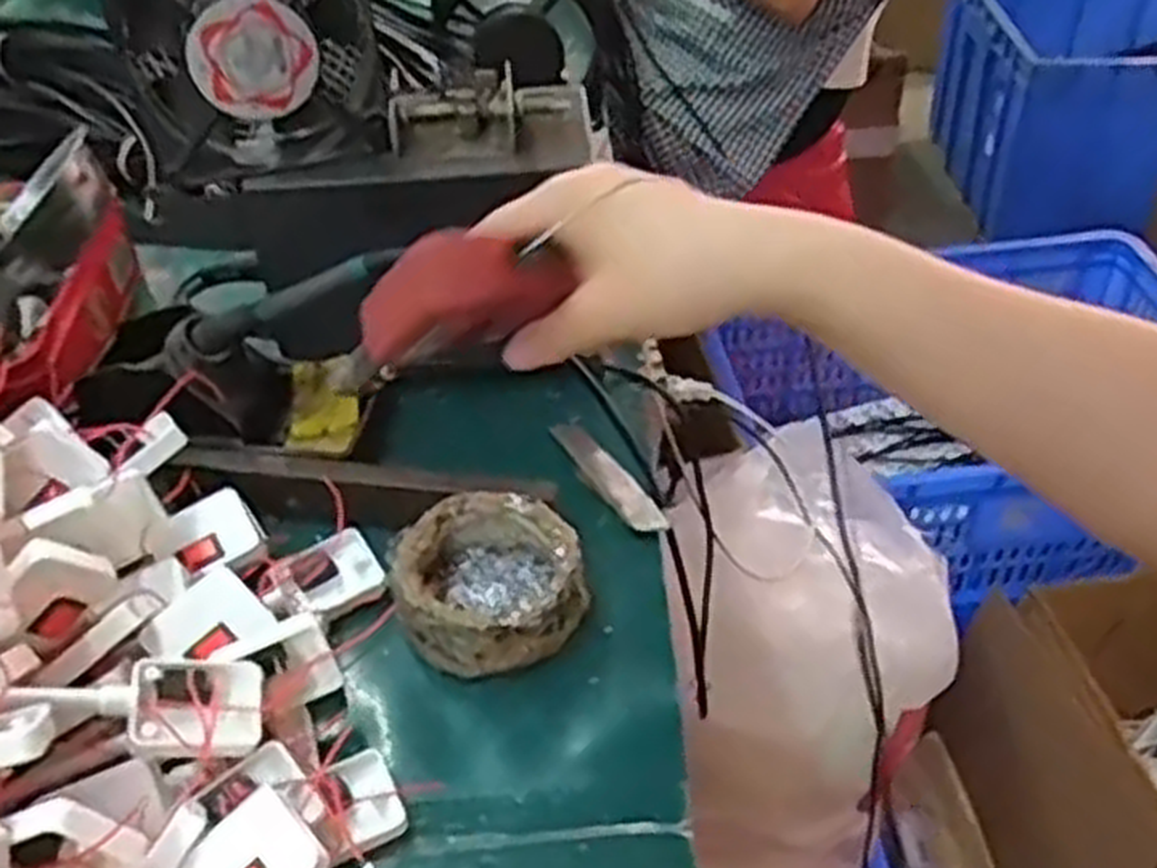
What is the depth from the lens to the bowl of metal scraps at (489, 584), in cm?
53.7
